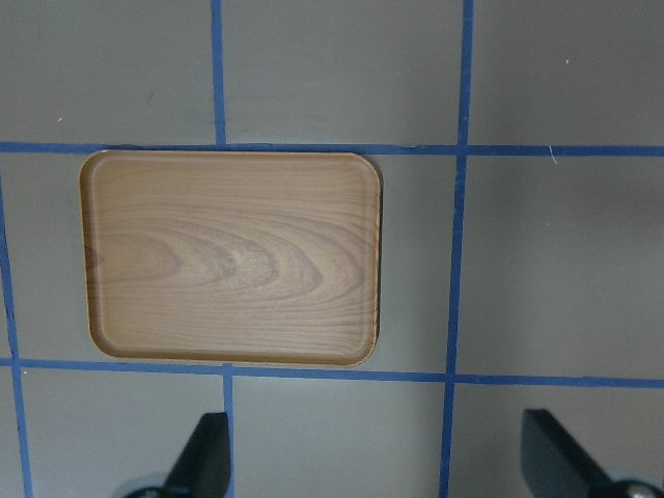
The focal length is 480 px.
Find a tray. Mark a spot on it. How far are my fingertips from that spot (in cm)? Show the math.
Where the fingertips would meet: at (371, 422), depth: about 16.0 cm
Tray: at (226, 256), depth: about 49.9 cm
Forward = object depth - fingertip depth = 49.9 - 16.0 = 33.9 cm
Right of the fingertips: about -12.6 cm
Down from the fingertips: about -4.9 cm
Distance = sqrt(forward^2 + right^2 + down^2) = sqrt(33.9^2 + (-12.6)^2 + (-4.9)^2) = 36.5 cm
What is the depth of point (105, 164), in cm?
49.0
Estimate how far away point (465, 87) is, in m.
0.46
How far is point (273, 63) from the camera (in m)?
0.47
